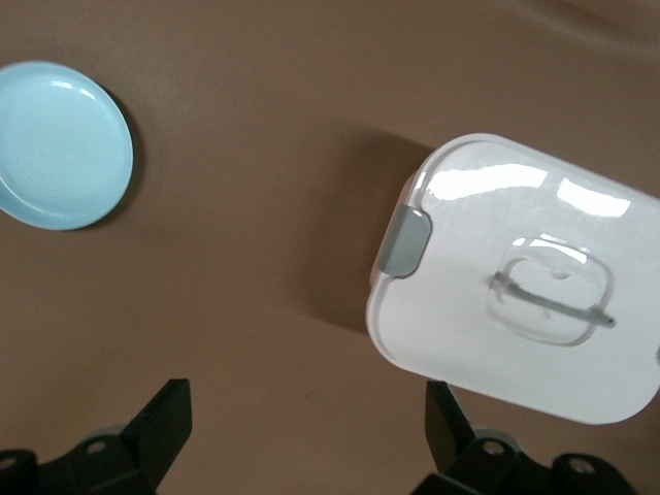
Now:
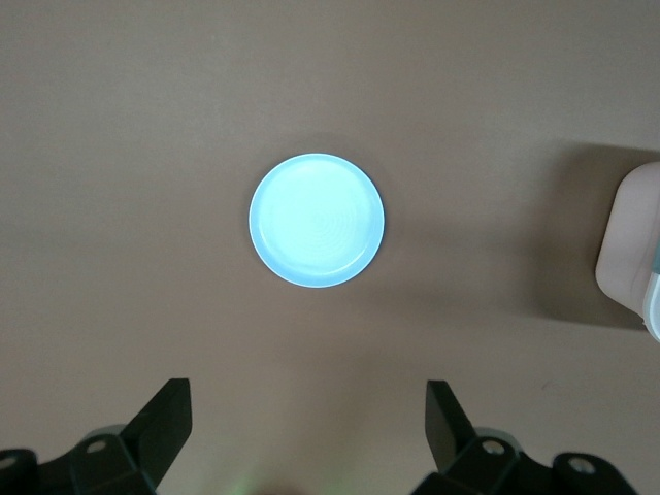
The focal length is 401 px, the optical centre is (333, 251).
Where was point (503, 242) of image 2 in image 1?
[277, 222]
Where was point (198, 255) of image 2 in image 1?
out of view
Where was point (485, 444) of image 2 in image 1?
on the gripper
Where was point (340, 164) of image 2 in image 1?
[89, 88]
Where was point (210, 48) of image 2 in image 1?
out of view
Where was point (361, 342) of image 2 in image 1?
[99, 309]
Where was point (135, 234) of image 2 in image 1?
out of view
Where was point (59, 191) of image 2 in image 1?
out of view
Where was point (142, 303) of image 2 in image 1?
out of view
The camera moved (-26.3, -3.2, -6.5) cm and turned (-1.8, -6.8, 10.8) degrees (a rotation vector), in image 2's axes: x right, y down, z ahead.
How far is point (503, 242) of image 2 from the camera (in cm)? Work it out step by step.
Same point in image 1: (277, 222)
Lens distortion: small
Without the rotation = (277, 222) rotated by (1.8, 6.8, -10.8) degrees = (319, 216)
Parallax in x = 319 − 503 = -184 px
Pixels from centre = 319 − 333 = -14 px
Depth = (focal length × move right − pixels from centre × move ahead) ÷ parallax = (401 × (-26.3) − (-14) × (-6.5)) ÷ (-184) = (-10546.3 − 91) ÷ (-184) = -10637.3 ÷ (-184) = 57.8 cm
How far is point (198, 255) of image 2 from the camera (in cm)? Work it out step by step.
Same point in image 1: out of view, so can't triangulate
Depth by eye ≈ 58.1 cm
